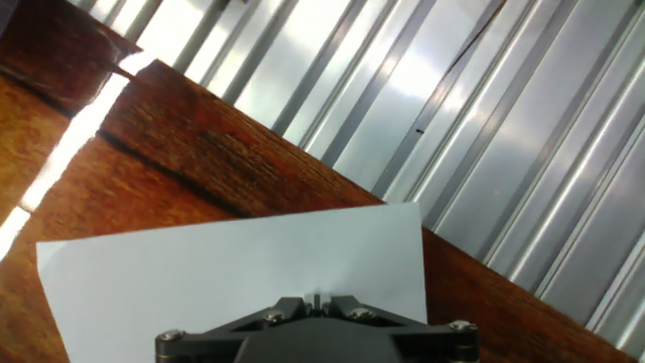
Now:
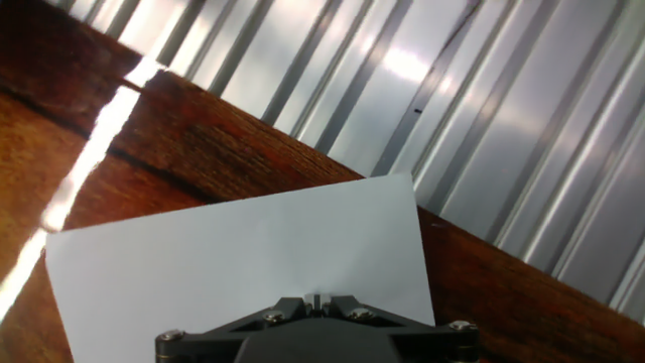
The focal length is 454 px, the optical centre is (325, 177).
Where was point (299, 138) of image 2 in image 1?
[307, 149]
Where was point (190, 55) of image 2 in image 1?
[207, 64]
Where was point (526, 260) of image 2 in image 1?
[512, 279]
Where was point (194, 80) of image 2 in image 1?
[208, 87]
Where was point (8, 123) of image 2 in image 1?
[25, 116]
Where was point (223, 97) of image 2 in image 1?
[236, 106]
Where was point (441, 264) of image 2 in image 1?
[434, 277]
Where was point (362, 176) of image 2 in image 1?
[364, 189]
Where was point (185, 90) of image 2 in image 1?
[200, 96]
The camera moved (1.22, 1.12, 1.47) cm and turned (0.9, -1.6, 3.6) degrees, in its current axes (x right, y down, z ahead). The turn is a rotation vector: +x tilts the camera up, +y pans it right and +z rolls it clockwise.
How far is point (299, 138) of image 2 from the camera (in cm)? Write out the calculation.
In image 1: (307, 149)
Lens distortion: small
Corrected for the turn = (307, 149) rotated by (-0.9, 1.6, -3.6) degrees = (318, 157)
Shift in x = 318 - 299 = 19 px
Pixels from centre = 318 - 325 = -7 px
Depth = (focal length * move right - pixels from centre * move ahead) / shift = (454 * 1.22 - (-7) * 1.47) / 19 = (553.88 - (-10.29)) / 19 = 564.17 / 19 = 29.7 cm
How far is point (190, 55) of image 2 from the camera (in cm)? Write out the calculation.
In image 1: (207, 64)
Lens distortion: small
Corrected for the turn = (207, 64) rotated by (-0.9, 1.6, -3.6) degrees = (214, 79)
Shift in x = 214 - 190 = 24 px
Pixels from centre = 214 - 325 = -111 px
Depth = (focal length * move right - pixels from centre * move ahead) / shift = (454 * 1.22 - (-111) * 1.47) / 24 = (553.88 - (-163.17)) / 24 = 717.05 / 24 = 29.9 cm
